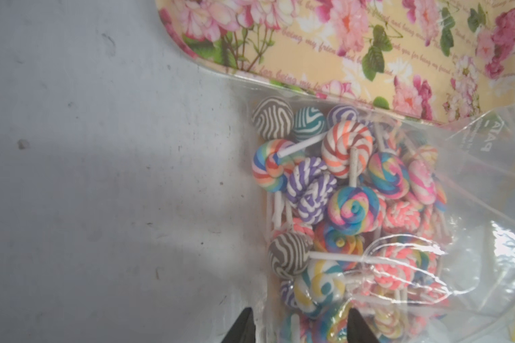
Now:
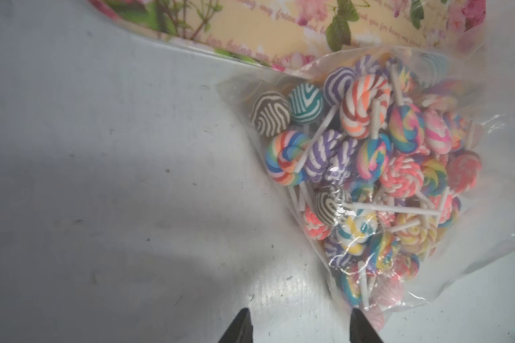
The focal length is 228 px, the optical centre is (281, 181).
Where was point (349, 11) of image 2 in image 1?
[383, 42]
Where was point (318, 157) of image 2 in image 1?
moved
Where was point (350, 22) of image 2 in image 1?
[384, 52]
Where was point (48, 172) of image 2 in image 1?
[130, 181]
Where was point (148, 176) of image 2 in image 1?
[205, 187]
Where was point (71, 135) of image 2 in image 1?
[149, 151]
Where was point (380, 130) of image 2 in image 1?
moved
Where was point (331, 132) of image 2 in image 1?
moved
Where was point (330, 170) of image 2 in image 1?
moved
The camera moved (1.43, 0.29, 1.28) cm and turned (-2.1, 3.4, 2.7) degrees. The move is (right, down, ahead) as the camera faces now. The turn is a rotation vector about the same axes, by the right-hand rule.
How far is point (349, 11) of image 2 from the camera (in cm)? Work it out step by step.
Same point in image 1: (383, 42)
Lens distortion: small, but non-square pixels can throw off triangulation
Depth ≈ 15.4 cm
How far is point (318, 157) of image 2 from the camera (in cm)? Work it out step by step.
Same point in image 1: it moved, so can't triangulate
Depth ≈ 11.3 cm
